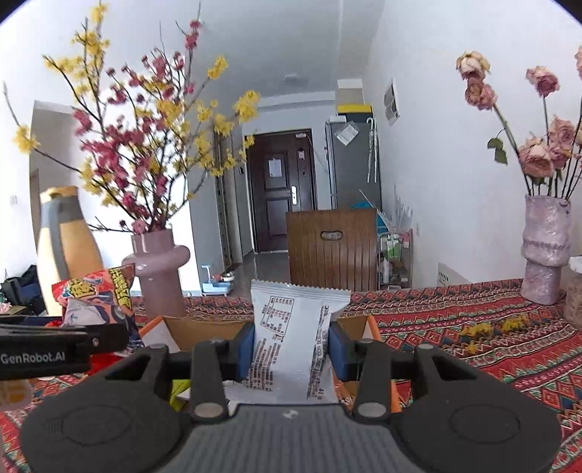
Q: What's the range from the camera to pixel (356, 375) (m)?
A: 0.087 m or so.
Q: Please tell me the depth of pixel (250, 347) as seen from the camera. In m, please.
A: Somewhere near 0.110 m.
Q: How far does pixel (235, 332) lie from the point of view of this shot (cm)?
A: Approximately 38.3 cm.
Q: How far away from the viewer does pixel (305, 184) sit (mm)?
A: Around 4666 mm.
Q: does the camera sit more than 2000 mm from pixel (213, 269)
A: Yes
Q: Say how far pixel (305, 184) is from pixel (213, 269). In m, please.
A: The distance is about 2.252 m.
